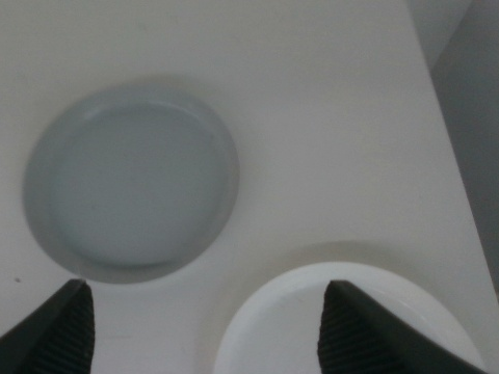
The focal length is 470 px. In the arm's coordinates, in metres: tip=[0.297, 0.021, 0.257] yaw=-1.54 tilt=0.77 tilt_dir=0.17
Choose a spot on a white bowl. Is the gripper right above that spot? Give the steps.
White bowl: at (286, 327)
Going straight down, the gripper lands at: (237, 361)
Offset right in the image ≈ 0.038 m
Offset up in the image ≈ 0.025 m
Image right, in the arm's axes = (cos(yaw), sin(yaw)) = (cos(-1.54), sin(-1.54)) = (0.031, -1.000)
Image up, in the arm's axes = (-sin(yaw), cos(yaw)) = (1.000, 0.031)
Move = offset right * image right + offset up * image up = 0.038 * (0.031, -1.000) + 0.025 * (1.000, 0.031) = (0.026, -0.037) m
New position = tip + move = (0.297, 0.021) + (0.026, -0.037) = (0.323, -0.016) m
Length of the move = sqrt(0.026^2 + (-0.037)^2) = 0.045 m
Lined up (within 0.02 m)? 0.045 >= 0.02, so no
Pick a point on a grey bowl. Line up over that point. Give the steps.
Grey bowl: at (132, 192)
Going straight down, the gripper lands at: (237, 361)
Offset right in the image ≈ -0.087 m
Offset up in the image ≈ 0.140 m
Image right, in the arm's axes = (cos(yaw), sin(yaw)) = (cos(-1.54), sin(-1.54)) = (0.031, -1.000)
Image up, in the arm's axes = (-sin(yaw), cos(yaw)) = (1.000, 0.031)
Move = offset right * image right + offset up * image up = -0.087 * (0.031, -1.000) + 0.140 * (1.000, 0.031) = (0.137, 0.091) m
New position = tip + move = (0.297, 0.021) + (0.137, 0.091) = (0.434, 0.112) m
Length of the move = sqrt(0.137^2 + 0.091^2) = 0.164 m
Lined up to begin with (within 0.02 m)? 0.164 >= 0.02, so no
